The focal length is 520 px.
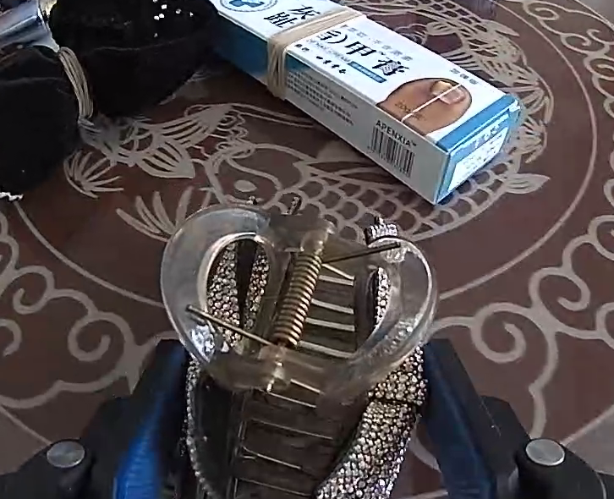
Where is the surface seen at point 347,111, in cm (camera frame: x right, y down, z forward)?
(1.3, -4.5, 16.6)

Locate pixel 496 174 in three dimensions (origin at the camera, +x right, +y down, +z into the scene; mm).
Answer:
(65, -25, 169)

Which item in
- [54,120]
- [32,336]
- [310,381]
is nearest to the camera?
[310,381]

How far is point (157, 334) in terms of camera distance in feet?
0.46

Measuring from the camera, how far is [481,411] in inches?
3.49

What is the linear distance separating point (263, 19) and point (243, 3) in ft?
0.06

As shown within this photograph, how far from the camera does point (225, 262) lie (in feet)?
0.34

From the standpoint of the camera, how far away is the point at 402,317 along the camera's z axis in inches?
3.90

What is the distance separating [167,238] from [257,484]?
84 millimetres

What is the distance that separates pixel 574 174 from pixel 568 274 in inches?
1.75

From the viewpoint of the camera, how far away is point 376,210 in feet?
0.53

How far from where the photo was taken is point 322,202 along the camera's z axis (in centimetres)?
16.6

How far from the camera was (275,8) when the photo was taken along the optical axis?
19.2 centimetres

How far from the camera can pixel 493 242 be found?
15.3 centimetres

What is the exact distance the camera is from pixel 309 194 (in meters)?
0.17

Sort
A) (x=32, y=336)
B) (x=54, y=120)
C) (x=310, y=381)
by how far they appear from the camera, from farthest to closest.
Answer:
1. (x=54, y=120)
2. (x=32, y=336)
3. (x=310, y=381)

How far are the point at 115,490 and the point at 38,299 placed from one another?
3.90 inches

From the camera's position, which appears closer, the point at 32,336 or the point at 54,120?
the point at 32,336

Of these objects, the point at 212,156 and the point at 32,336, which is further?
the point at 212,156

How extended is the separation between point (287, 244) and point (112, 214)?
0.286 ft

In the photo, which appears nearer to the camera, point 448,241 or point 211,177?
point 448,241

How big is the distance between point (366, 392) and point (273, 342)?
22mm

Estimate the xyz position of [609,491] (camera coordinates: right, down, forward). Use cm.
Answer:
(5.0, 4.1, 6.8)
